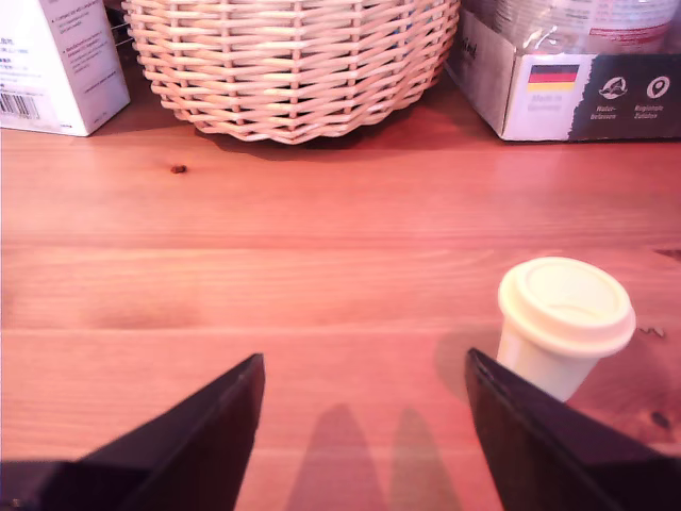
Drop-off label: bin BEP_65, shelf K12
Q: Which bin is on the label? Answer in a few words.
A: Bin BEP_65
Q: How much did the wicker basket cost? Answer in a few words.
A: Can't tell from the photo.
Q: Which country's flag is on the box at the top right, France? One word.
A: Germany
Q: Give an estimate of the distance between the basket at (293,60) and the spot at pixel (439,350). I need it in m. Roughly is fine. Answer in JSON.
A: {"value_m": 0.16}
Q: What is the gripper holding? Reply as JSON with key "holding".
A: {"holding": null}
